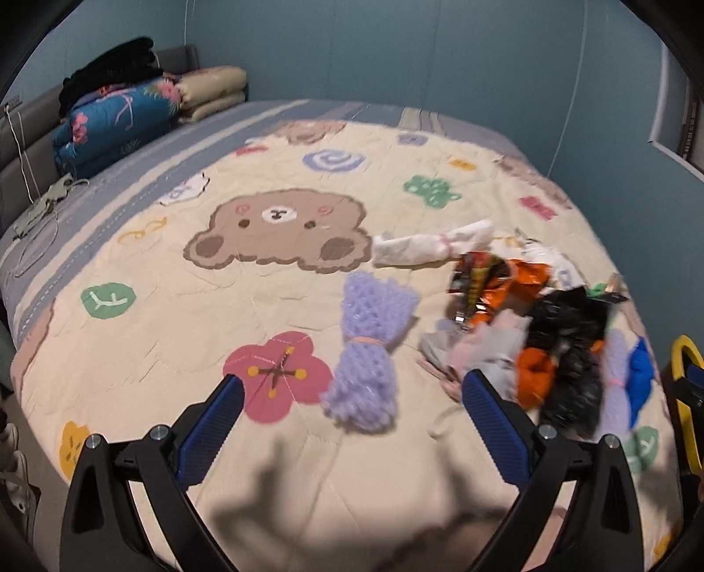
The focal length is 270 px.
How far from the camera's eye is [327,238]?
0.31 metres

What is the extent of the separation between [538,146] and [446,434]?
1.78m

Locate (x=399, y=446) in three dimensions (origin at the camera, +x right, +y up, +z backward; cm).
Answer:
(3.2, -9.9, -16.1)

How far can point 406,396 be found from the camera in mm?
188

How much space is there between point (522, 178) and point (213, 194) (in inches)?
24.82

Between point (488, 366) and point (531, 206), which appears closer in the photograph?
point (488, 366)

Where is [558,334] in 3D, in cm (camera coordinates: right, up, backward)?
(18.3, -3.1, -18.8)

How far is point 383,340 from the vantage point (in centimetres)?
19.7

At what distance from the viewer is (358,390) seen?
0.16 m

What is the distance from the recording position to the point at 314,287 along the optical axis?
0.26m

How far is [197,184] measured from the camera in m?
0.40

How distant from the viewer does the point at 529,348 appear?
19.3 cm

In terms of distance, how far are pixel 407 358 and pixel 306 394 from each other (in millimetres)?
85

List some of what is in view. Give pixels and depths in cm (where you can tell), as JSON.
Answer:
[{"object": "bed quilt", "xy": [154, 352], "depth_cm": 18.4}, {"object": "lilac foam net", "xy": [368, 352]}]

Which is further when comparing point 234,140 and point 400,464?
point 234,140

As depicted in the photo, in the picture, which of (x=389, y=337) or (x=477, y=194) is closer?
(x=389, y=337)

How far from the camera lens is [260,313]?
0.769 feet

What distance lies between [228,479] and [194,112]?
5.312 ft
